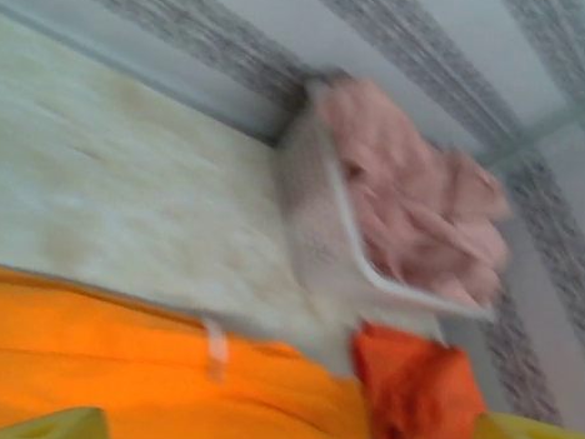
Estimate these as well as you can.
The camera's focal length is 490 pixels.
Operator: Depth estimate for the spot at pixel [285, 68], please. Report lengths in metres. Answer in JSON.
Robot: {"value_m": 0.591}
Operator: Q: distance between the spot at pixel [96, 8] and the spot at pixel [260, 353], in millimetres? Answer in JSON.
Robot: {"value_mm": 351}
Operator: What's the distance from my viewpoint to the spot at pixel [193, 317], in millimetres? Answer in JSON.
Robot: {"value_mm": 419}
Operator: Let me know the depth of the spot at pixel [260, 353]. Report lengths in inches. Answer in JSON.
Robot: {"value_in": 14.7}
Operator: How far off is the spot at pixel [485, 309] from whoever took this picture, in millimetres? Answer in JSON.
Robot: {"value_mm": 672}
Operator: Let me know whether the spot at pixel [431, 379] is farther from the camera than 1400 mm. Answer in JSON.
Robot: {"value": false}
